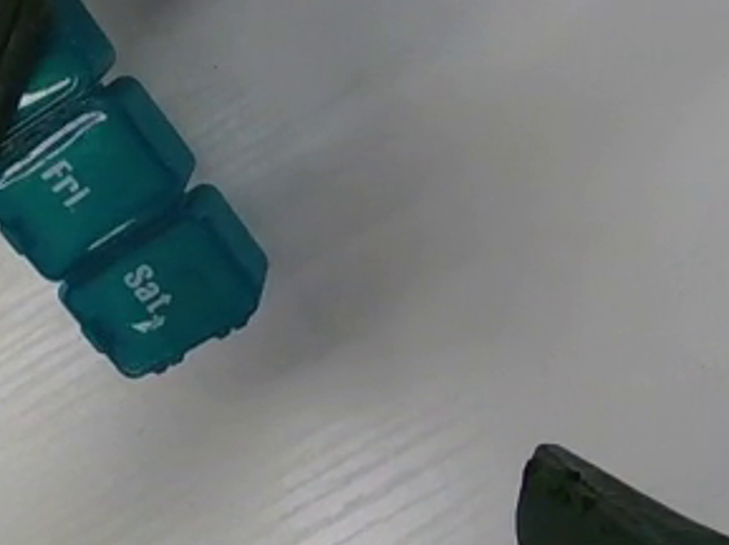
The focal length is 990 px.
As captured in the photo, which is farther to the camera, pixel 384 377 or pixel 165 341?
pixel 384 377

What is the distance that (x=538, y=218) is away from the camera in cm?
27.0

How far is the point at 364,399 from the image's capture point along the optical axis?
0.877ft

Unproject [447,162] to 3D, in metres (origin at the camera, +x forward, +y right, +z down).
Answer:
(0.267, 0.021, -0.028)

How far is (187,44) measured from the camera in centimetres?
25.8

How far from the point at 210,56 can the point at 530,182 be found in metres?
0.09

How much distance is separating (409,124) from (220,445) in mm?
99

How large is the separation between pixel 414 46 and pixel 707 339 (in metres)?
0.11

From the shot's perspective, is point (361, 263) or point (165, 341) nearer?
point (165, 341)

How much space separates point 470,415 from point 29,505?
0.12 metres

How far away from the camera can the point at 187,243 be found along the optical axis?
0.659 feet

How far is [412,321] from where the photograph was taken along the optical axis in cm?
26.8

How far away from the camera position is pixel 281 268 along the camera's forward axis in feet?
0.86

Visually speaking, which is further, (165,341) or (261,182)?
(261,182)

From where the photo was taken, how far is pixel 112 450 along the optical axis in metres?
0.26

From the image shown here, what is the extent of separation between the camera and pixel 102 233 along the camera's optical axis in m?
0.20

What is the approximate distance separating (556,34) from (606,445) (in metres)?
0.11

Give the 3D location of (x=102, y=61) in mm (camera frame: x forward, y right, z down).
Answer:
(199, -53, -43)

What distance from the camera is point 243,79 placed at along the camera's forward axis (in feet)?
0.85

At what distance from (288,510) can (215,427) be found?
31mm

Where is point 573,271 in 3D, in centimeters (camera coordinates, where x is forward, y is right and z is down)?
(27.2, 5.5, 0.0)
